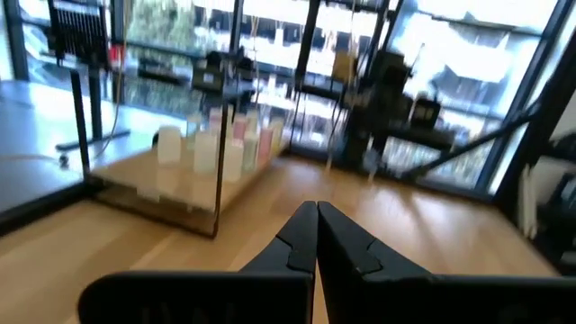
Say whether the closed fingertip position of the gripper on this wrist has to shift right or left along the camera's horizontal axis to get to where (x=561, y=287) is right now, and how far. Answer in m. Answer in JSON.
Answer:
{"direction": "right", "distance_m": 0.022}

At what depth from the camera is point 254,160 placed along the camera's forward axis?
1.684 ft

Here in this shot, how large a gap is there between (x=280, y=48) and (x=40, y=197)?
2.668 meters

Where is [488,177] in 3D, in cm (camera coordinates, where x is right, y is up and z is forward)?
(51.7, -3.5, 75.6)

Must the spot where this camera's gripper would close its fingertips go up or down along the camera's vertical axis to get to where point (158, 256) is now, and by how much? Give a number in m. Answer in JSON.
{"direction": "down", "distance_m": 0.086}

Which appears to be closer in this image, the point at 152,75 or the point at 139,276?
the point at 139,276

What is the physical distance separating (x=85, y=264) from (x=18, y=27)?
164.81 inches

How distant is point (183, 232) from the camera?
1.228ft

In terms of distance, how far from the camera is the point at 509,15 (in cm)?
217.3

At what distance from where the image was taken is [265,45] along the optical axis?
2.778 m

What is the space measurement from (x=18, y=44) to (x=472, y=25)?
4.471 meters

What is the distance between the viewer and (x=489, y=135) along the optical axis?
72.9 cm

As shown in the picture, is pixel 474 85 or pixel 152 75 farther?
pixel 474 85

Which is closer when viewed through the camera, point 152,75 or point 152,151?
point 152,151

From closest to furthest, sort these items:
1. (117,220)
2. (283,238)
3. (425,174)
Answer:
(283,238)
(117,220)
(425,174)

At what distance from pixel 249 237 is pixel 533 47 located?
285.3 cm

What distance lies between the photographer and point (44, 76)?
320.1 cm

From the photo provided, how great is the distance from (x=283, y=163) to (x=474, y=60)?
239.6cm

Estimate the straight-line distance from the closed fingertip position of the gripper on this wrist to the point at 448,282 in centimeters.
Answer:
7.6

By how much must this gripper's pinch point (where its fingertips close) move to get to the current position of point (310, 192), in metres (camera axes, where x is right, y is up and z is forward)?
(0.028, -0.033, 0.437)

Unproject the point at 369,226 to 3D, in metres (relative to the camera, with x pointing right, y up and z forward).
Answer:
(0.127, -0.100, 0.468)

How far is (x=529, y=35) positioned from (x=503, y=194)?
2.272 meters

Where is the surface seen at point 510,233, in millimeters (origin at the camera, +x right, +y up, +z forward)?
(408, -128, 534)

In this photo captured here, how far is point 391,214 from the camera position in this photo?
1.703 feet

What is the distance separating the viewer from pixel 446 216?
0.550 meters

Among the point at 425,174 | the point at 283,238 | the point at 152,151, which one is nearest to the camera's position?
the point at 283,238

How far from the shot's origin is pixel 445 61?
7.719ft
